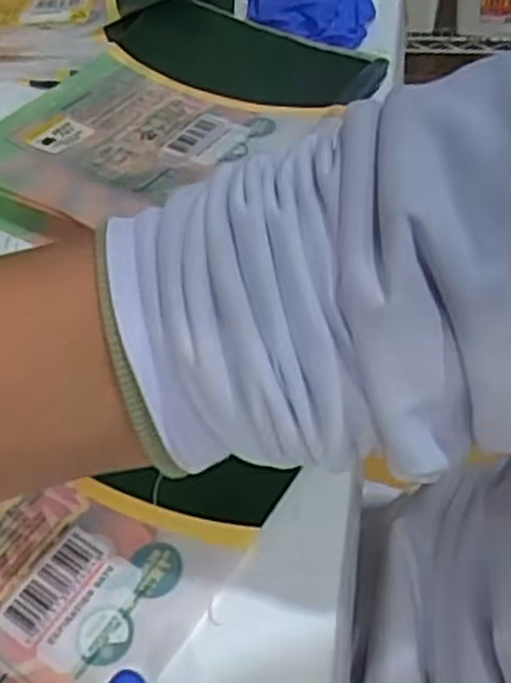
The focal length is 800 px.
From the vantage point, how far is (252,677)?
29.4cm

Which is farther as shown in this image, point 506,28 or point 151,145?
point 506,28

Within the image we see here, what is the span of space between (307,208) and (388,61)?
0.36m

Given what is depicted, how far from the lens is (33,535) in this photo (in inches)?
13.20

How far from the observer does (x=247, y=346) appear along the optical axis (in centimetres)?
22.6

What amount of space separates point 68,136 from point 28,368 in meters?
0.29

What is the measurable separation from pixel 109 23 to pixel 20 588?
42.1 cm

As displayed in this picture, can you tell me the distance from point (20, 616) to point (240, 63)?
1.202 feet

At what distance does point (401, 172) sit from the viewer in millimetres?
204

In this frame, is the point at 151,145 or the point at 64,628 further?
the point at 151,145

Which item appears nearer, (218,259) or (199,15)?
(218,259)

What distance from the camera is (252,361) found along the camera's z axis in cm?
22.7

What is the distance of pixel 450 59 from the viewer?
1.53m

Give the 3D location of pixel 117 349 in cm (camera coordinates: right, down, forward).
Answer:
(-4.2, 0.2, 24.3)

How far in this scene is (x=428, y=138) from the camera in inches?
8.21

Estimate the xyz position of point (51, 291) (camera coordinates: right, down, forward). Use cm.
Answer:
(-6.1, -1.5, 24.1)

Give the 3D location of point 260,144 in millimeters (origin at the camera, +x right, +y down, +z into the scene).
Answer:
(3, -120, 476)

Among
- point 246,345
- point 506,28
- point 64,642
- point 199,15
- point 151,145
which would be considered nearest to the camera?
point 246,345

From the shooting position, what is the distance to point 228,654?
29.9 centimetres

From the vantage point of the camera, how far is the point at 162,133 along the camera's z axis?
49.3 centimetres

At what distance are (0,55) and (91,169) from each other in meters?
0.17

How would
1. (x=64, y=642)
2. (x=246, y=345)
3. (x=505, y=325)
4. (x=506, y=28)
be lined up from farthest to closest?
(x=506, y=28) → (x=64, y=642) → (x=246, y=345) → (x=505, y=325)
